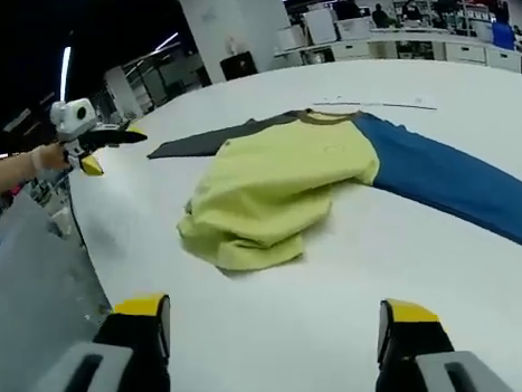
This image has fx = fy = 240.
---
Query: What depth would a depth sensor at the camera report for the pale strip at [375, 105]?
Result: 43.3cm
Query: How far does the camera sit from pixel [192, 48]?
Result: 310.0cm
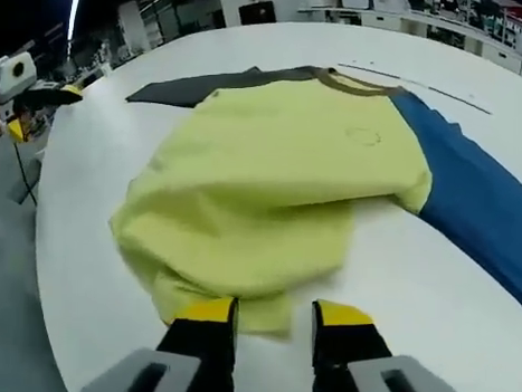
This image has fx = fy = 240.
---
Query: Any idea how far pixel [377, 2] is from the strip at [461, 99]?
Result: 207.2cm
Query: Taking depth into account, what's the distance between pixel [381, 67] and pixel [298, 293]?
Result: 42.0cm
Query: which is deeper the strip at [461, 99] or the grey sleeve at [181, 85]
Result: The grey sleeve
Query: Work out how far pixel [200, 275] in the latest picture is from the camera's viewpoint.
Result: 11.8cm
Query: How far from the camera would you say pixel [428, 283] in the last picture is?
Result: 11.0cm
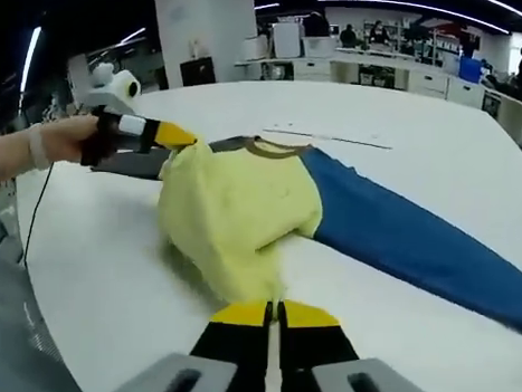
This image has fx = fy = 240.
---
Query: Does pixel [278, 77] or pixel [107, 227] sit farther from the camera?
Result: Pixel [278, 77]
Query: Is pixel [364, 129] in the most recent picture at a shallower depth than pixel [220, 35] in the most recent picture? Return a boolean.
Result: True
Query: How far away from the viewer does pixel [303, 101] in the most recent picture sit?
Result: 71.6cm
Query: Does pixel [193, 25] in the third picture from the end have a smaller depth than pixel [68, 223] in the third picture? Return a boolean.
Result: False
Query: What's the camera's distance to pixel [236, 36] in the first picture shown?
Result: 232.9cm
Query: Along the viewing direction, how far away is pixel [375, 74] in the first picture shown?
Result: 63.4cm
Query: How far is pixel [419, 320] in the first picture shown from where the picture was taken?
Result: 7.0cm
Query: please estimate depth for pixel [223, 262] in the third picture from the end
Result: 22.3cm
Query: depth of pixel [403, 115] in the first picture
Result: 36.5cm
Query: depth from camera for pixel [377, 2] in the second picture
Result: 138.2cm
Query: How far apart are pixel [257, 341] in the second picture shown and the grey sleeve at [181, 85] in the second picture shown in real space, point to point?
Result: 47.4cm
